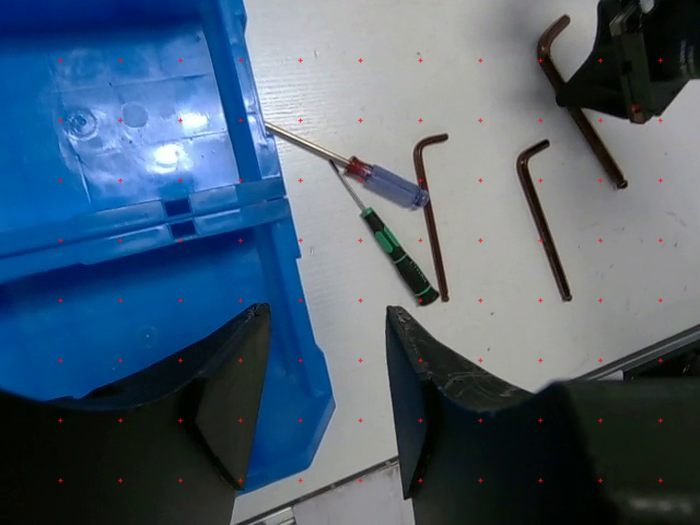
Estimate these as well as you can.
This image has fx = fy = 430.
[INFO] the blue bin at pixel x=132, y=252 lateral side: Left
